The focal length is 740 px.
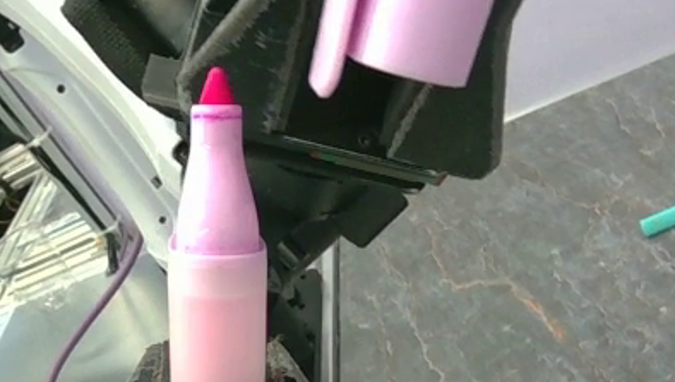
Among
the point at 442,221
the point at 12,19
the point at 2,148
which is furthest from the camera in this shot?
the point at 2,148

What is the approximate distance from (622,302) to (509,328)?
0.075 metres

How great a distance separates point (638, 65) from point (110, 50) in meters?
0.591

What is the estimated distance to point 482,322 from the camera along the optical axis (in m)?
0.564

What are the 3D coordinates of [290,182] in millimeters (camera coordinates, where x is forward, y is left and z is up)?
(257, 17, 3)

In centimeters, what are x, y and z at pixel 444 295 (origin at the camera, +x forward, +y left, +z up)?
(60.5, -8.4, -8.5)

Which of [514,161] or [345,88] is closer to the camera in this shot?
[345,88]

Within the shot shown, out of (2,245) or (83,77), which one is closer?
(83,77)

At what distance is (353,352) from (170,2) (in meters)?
0.404

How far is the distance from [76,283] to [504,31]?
88.1cm

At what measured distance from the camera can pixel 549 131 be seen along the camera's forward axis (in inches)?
28.33

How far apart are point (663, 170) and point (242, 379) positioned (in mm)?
575

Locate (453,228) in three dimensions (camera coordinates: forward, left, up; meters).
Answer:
(0.667, -0.098, -0.034)

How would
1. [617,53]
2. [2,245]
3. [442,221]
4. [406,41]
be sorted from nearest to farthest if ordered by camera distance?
[406,41]
[442,221]
[617,53]
[2,245]

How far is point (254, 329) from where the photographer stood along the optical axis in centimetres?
10.2

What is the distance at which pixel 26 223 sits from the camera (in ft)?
3.750

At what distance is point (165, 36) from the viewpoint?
0.830 ft

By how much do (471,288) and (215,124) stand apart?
1.692 feet

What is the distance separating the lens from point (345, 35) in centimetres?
9.1

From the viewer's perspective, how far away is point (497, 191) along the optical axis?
683mm

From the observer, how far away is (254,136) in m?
0.159

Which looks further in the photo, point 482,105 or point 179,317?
point 482,105

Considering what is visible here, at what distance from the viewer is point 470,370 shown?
53.2 centimetres
